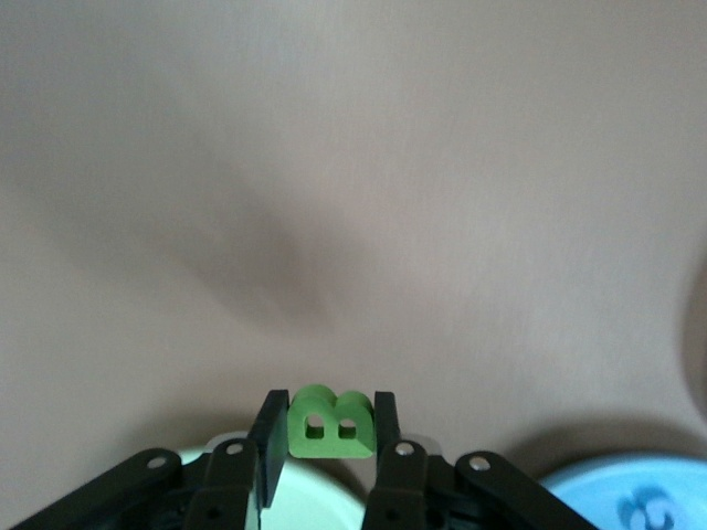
What's the depth of the blue plate @ [630, 502] in this frame? A rough figure will do.
Answer: Roughly 24 centimeters
depth from camera for the spot at [181, 178]
A rough figure will do.
Answer: Roughly 21 centimeters
Distance from camera: which is greater, the spot at [268, 477] or the spot at [555, 322]?
Answer: The spot at [555, 322]
